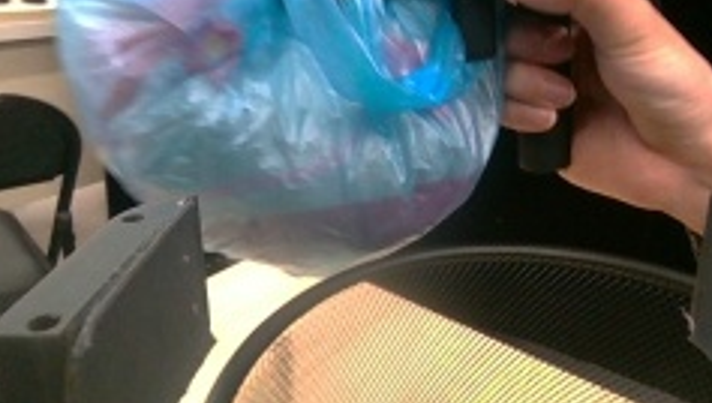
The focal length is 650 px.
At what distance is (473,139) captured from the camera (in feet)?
0.805

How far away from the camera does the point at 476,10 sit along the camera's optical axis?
0.813ft

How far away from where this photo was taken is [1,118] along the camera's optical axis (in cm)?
89.5

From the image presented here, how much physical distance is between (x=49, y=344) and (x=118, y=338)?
0.011 meters

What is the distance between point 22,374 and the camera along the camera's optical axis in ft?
0.220

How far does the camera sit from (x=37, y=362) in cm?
6.6

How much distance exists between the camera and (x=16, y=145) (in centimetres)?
94.1

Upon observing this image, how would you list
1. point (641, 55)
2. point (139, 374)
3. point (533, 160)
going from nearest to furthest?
point (139, 374)
point (641, 55)
point (533, 160)

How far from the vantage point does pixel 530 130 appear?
289 millimetres

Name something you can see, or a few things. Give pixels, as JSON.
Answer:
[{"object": "bag", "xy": [262, 55]}]

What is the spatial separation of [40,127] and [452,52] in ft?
2.791

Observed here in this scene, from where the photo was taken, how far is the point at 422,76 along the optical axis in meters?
0.229

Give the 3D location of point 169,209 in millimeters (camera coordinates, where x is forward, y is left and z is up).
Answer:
(97, 27, -1)

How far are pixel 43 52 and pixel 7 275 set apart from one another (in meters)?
0.740

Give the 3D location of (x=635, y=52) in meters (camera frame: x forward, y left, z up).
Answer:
(0.235, -0.104, 0.055)

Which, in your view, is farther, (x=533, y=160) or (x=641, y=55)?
(x=533, y=160)

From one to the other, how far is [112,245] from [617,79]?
0.214m
